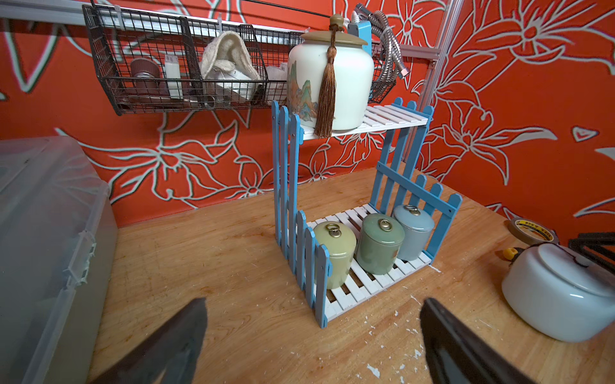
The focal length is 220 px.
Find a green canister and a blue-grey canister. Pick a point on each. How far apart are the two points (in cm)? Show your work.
Green canister: pixel (381, 239), depth ~ 38.8 cm
Blue-grey canister: pixel (417, 223), depth ~ 42.4 cm
Gap in the image plane ~ 8.6 cm
Depth gap = 42.4 - 38.8 = 3.6 cm
Distance = sqrt(gap in the image plane**2 + depth gap**2) = sqrt(8.6**2 + 3.6**2) = 9.3 cm
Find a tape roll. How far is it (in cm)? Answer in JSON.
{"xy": [526, 229], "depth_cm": 61.4}
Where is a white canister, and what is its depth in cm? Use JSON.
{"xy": [353, 63], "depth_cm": 27.4}
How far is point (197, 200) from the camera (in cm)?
58.8
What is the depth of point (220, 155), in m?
0.57
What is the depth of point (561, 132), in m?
0.58
